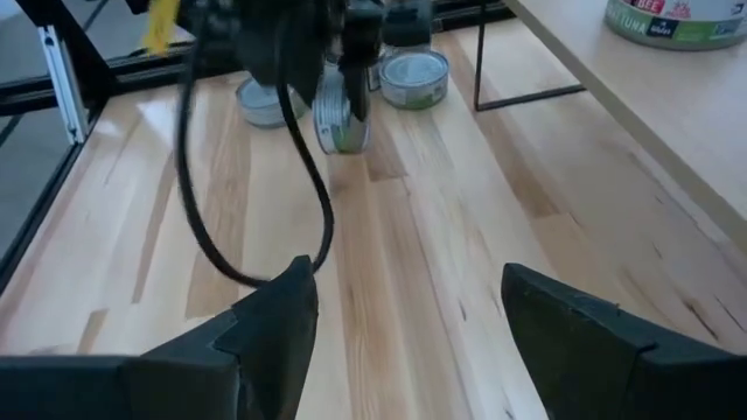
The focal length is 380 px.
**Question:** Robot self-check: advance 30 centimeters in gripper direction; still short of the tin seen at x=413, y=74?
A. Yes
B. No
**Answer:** A

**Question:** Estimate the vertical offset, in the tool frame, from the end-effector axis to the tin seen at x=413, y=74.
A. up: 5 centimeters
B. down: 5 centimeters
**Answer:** A

